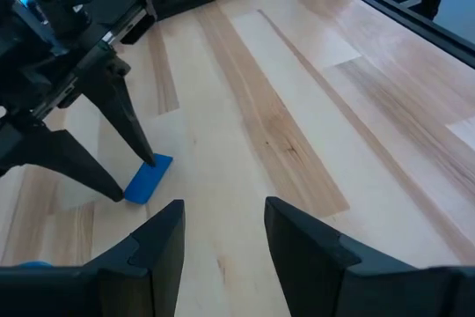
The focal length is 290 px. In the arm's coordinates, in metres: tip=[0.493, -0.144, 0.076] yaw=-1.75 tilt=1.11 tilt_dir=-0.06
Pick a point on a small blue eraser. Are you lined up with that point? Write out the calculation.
Small blue eraser: pixel (149, 179)
Going straight down, the gripper lands at: (249, 282)
Offset right in the image ≈ -0.069 m
Offset up in the image ≈ 0.086 m
Image right, in the arm's axes = (cos(yaw), sin(yaw)) = (cos(-1.75), sin(-1.75)) = (-0.178, -0.984)
Image up, in the arm's axes = (-sin(yaw), cos(yaw)) = (0.984, -0.178)
Move = offset right × image right + offset up × image up = -0.069 × (-0.178, -0.984) + 0.086 × (0.984, -0.178) = (0.097, 0.053) m
Target = tip + move = (0.493, -0.144) + (0.097, 0.053) = (0.590, -0.091) m
Length of the move = √(0.097² + 0.053²) = 0.111 m
Lined up (within 0.02 m)? 0.111 ≥ 0.02, so no
